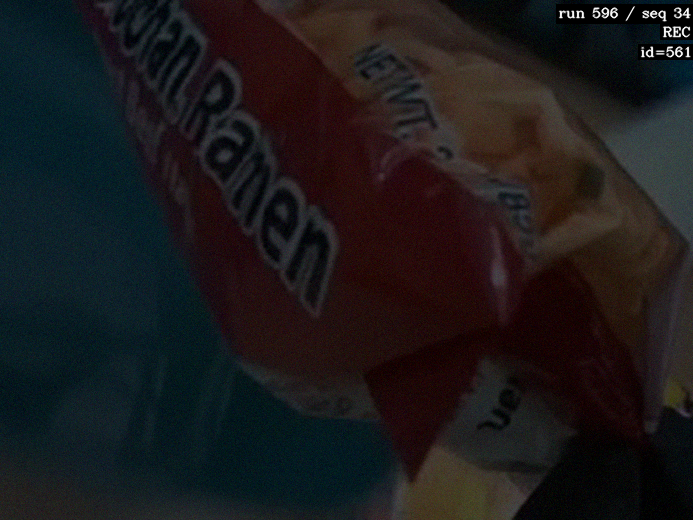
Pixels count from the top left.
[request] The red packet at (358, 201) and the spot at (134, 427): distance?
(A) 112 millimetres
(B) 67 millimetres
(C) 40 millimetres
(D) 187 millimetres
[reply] D
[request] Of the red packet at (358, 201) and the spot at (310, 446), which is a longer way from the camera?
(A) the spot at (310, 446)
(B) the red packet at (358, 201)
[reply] A
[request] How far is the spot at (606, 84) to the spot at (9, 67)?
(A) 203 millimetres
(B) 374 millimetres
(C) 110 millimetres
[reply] B
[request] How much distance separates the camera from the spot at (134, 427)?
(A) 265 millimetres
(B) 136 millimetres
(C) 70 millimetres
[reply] A
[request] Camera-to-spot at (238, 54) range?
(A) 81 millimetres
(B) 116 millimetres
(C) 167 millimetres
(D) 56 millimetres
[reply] B
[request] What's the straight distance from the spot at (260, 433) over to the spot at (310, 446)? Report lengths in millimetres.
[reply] 26 millimetres
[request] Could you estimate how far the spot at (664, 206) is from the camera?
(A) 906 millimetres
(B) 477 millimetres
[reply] B
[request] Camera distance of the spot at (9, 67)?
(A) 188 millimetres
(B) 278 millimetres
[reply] B
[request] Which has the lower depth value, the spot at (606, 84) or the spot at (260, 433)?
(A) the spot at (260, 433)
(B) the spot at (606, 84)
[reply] A
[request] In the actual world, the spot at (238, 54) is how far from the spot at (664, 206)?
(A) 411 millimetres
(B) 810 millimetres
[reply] A
